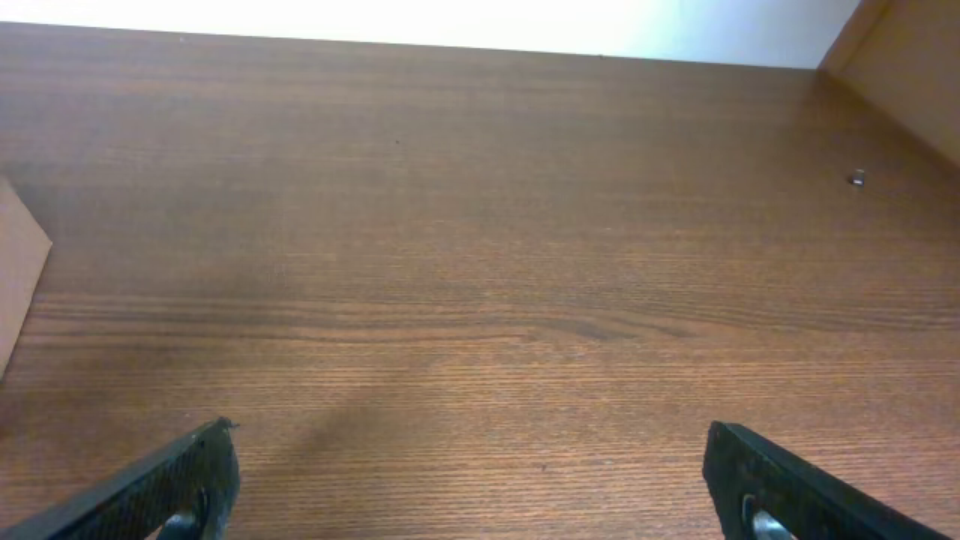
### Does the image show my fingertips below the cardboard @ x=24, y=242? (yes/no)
Yes.

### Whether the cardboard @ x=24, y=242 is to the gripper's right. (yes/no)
No.

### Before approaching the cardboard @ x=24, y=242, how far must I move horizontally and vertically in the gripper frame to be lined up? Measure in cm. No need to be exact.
Left by 25 centimetres, down by 3 centimetres.

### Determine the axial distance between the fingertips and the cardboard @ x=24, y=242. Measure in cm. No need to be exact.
18 centimetres.

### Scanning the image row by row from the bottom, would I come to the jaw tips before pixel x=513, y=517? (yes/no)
No.

